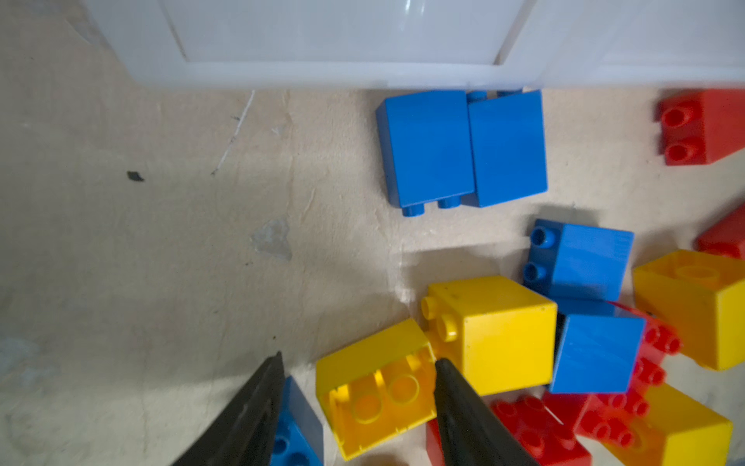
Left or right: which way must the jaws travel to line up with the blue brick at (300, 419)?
The blue brick at (300, 419)? left.
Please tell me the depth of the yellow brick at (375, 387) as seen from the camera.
Around 104 mm.
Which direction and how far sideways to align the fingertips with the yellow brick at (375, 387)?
6 mm to the right.
